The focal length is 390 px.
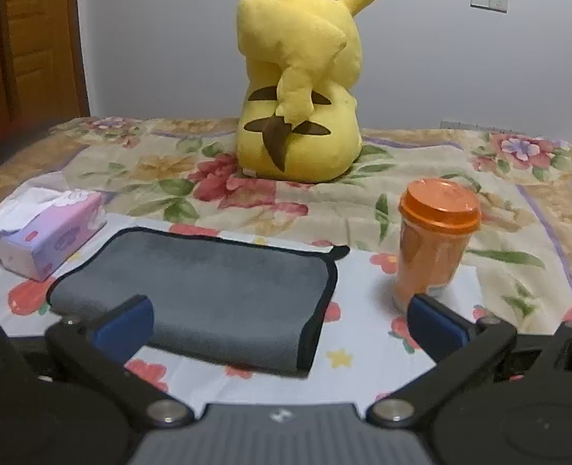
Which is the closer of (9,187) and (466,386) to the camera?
(466,386)

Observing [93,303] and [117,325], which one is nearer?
[117,325]

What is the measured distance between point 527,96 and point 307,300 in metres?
1.589

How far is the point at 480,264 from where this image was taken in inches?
19.05

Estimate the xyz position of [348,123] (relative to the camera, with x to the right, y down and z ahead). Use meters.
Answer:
(0.120, -0.205, 0.705)

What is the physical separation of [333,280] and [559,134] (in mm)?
1664

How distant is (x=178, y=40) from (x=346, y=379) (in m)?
1.718

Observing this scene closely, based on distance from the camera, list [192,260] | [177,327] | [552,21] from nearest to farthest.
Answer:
1. [177,327]
2. [192,260]
3. [552,21]

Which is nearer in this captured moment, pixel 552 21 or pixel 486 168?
pixel 486 168

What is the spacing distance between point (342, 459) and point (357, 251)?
0.460 meters

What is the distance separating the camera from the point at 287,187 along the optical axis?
2.231 feet

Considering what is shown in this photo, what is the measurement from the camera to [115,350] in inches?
3.93

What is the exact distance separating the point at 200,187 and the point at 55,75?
1.463 metres

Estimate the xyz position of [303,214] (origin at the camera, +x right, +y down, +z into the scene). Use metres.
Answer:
(0.027, -0.028, 0.615)

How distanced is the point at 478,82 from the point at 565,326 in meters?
1.683

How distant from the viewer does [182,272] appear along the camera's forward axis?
440 mm

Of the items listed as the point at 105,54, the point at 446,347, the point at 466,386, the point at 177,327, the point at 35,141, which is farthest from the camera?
the point at 105,54

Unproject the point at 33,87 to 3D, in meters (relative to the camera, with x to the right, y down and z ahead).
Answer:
(-1.180, -0.654, 1.421)

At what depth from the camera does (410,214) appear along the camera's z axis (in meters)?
0.340

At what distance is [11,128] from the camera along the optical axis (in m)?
0.814

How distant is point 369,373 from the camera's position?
13.14 inches

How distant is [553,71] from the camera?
4.242 ft

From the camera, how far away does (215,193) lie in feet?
2.203
